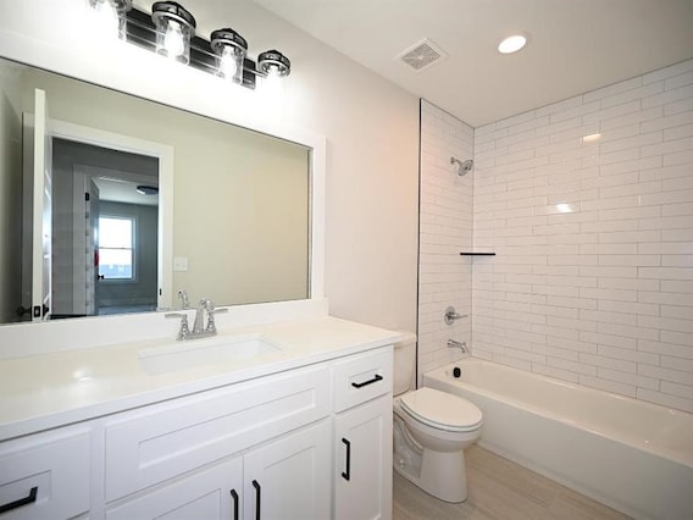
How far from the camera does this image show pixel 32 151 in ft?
3.26

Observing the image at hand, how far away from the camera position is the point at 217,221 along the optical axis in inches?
55.1

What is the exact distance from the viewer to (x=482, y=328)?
2.75m

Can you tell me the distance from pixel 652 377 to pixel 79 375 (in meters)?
2.94

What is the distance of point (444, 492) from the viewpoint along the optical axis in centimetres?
166

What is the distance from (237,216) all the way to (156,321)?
23.1 inches

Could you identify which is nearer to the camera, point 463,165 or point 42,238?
point 42,238

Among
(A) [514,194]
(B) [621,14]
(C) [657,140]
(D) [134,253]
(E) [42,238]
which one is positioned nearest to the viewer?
(E) [42,238]

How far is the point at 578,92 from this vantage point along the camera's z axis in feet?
7.21

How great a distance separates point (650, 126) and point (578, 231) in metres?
0.75

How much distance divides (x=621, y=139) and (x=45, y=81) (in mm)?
3105

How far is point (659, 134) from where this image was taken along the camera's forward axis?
1.94 metres

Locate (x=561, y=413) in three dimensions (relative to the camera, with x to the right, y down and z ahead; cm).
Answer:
(158, 113, 221)

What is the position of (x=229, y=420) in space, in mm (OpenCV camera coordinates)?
(-333, 457, 842)

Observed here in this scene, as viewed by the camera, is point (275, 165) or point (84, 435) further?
point (275, 165)

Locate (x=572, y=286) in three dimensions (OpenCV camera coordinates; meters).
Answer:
(1.69, 0.20, 2.26)

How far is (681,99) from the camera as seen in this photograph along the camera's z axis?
1864 millimetres

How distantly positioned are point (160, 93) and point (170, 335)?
0.97 metres

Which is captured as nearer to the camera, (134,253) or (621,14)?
(134,253)

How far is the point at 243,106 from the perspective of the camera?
139 cm

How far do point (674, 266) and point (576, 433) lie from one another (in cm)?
120

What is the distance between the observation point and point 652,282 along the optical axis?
1.95m

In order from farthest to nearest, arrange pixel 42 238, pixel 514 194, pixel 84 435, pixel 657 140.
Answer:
pixel 514 194 > pixel 657 140 > pixel 42 238 > pixel 84 435
